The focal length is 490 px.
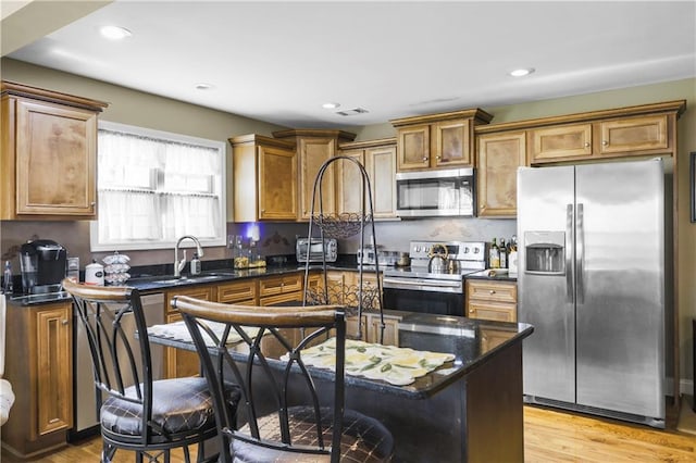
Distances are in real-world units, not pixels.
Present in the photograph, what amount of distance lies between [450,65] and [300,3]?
4.45 ft

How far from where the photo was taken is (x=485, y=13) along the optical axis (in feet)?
8.60

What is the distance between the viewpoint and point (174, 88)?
3949 millimetres

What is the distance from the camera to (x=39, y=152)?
10.1ft

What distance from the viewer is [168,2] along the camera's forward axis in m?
2.46

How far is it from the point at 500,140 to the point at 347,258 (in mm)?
2215

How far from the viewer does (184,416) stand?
1641 millimetres

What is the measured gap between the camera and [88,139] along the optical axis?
333cm

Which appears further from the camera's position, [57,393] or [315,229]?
[315,229]

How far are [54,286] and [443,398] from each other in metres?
2.73

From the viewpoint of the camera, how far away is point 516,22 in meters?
2.73

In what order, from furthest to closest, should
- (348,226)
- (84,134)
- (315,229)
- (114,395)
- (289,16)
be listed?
(315,229), (84,134), (289,16), (348,226), (114,395)

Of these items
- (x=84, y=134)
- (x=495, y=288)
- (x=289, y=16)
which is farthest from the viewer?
(x=495, y=288)

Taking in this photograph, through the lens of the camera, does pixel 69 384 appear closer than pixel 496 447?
No

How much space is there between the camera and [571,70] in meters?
3.57

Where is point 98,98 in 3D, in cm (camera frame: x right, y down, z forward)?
(-190, -101, 373)

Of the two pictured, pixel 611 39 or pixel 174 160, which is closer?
pixel 611 39

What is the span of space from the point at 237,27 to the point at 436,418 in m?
2.30

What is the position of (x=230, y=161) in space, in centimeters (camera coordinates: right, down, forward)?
(-117, -70, 488)

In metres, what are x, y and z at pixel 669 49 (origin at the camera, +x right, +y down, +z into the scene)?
(2.09, -1.18, 3.19)

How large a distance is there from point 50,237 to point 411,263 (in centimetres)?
320

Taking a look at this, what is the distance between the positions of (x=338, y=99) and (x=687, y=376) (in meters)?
3.61

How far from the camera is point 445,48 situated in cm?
311
